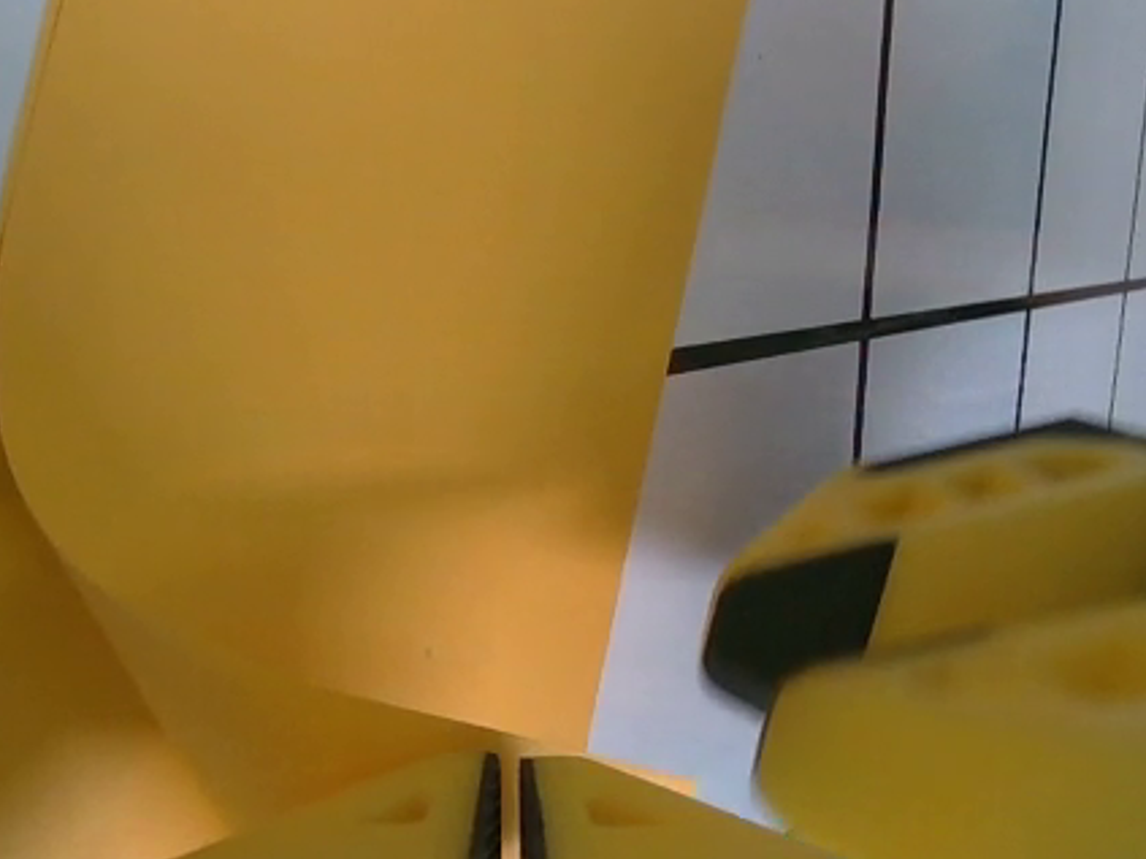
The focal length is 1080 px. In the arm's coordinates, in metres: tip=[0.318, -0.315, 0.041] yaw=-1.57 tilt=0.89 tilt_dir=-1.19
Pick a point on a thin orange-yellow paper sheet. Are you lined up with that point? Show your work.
Thin orange-yellow paper sheet: pixel (280, 513)
Going straight down, the gripper lands at: (292, 703)
Error right in the picture ~ -0.001 m
Error up in the picture ~ 0.021 m
Picture right, in the arm's axes = (cos(yaw), sin(yaw)) = (cos(-1.57), sin(-1.57)) = (0.001, -1.000)
Picture up, in the arm's axes = (-sin(yaw), cos(yaw)) = (1.000, 0.001)
Move = error right * picture right + error up * picture up = -0.001 * (0.001, -1.000) + 0.021 * (1.000, 0.001) = (0.021, 0.001) m
Target = tip + move = (0.318, -0.315) + (0.021, 0.001) = (0.339, -0.314) m
Length of the move = sqrt(0.021**2 + 0.001**2) = 0.021 m
Lined up (within 0.02 m)? 0.021 >= 0.02, so no
